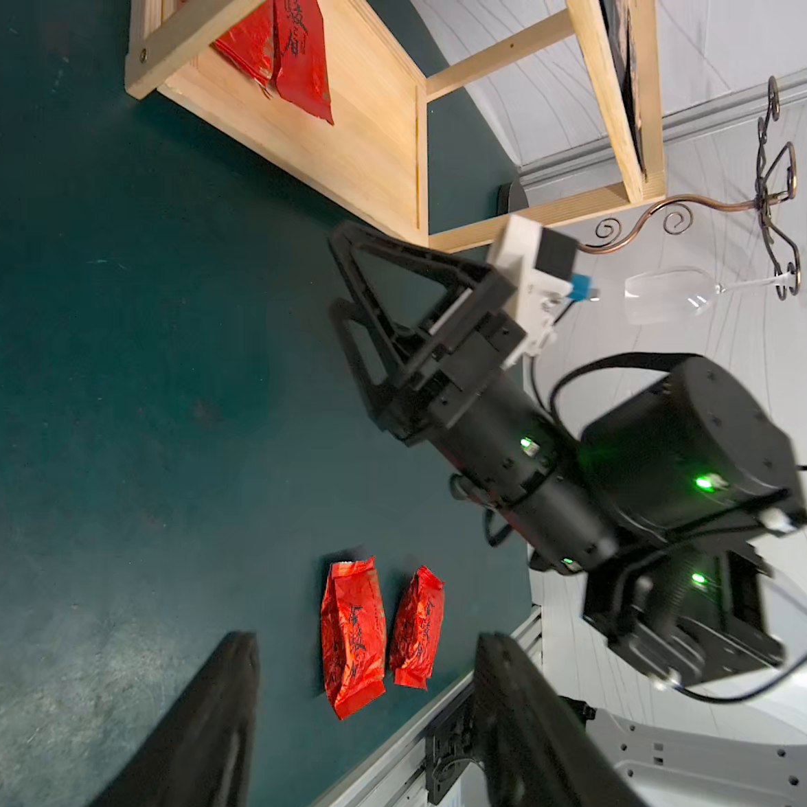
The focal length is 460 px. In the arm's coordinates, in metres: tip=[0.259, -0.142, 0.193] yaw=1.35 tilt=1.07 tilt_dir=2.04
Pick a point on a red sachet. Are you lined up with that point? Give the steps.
Red sachet: pixel (301, 41)
Going straight down, the gripper lands at: (25, 555)
Offset right in the image ≈ 0.109 m
Offset up in the image ≈ 0.283 m
Image right, in the arm's axes = (cos(yaw), sin(yaw)) = (cos(1.35), sin(1.35)) = (0.219, 0.976)
Image up, in the arm's axes = (-sin(yaw), cos(yaw)) = (-0.976, 0.219)
Move = offset right · image right + offset up · image up = 0.109 · (0.219, 0.976) + 0.283 · (-0.976, 0.219) = (-0.252, 0.168) m
Target = tip + move = (0.259, -0.142) + (-0.252, 0.168) = (0.007, 0.026) m
Length of the move = √((-0.252)² + 0.168²) = 0.303 m
Lined up (within 0.02 m)? 0.303 ≥ 0.02, so no
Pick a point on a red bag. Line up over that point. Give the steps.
Red bag: pixel (351, 602)
Going straight down, the gripper lands at: (25, 555)
Offset right in the image ≈ 0.209 m
Offset up in the image ≈ -0.063 m
Image right, in the arm's axes = (cos(yaw), sin(yaw)) = (cos(1.35), sin(1.35)) = (0.219, 0.976)
Image up, in the arm's axes = (-sin(yaw), cos(yaw)) = (-0.976, 0.219)
Move = offset right · image right + offset up · image up = 0.209 · (0.219, 0.976) + (-0.063) · (-0.976, 0.219) = (0.107, 0.190) m
Target = tip + move = (0.259, -0.142) + (0.107, 0.190) = (0.366, 0.048) m
Length of the move = √(0.107² + 0.190²) = 0.218 m
Lined up already (within 0.02 m)? 0.218 ≥ 0.02, so no
